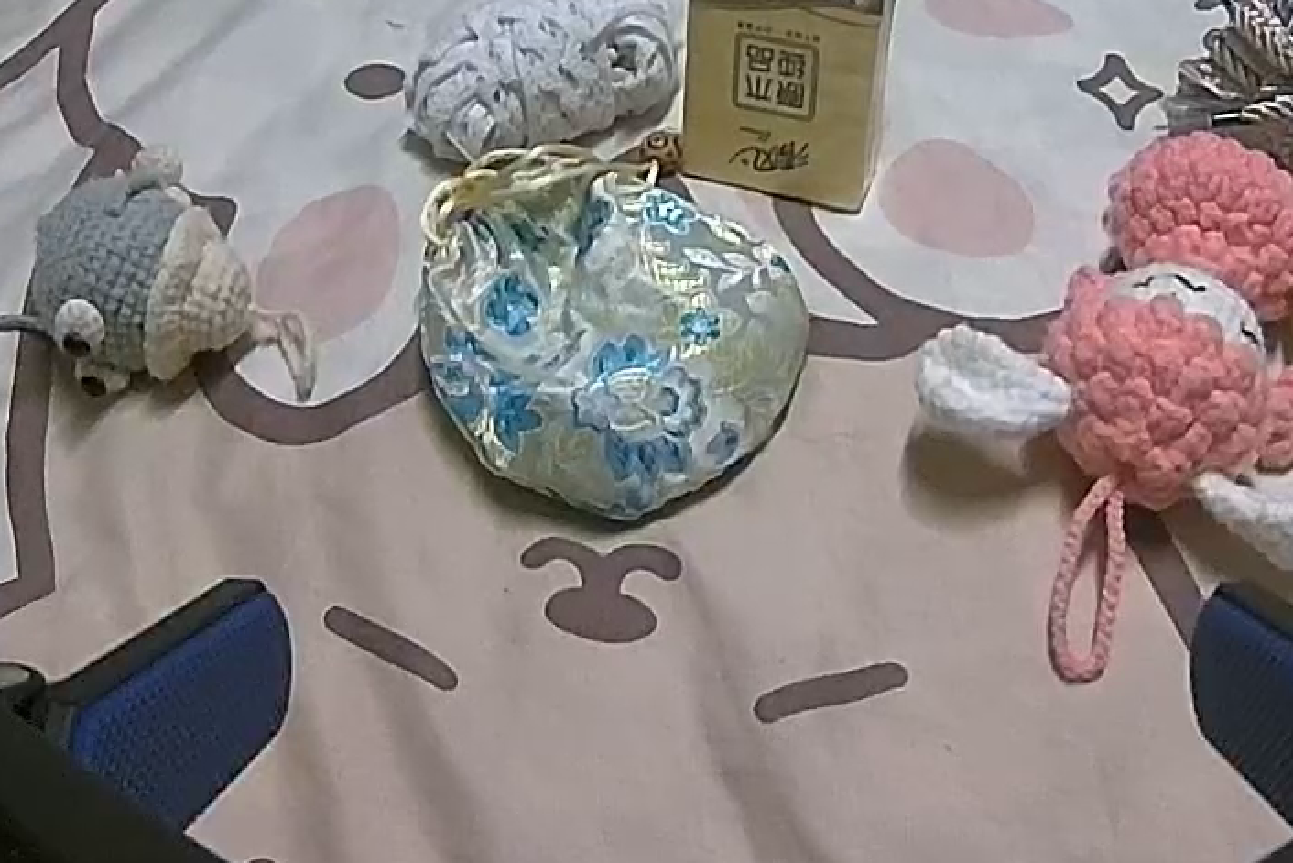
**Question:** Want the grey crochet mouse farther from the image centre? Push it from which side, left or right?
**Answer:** Right.

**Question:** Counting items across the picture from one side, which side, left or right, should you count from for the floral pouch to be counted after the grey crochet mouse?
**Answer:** Left.

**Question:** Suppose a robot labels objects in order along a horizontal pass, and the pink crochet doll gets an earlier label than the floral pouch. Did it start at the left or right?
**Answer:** Right.

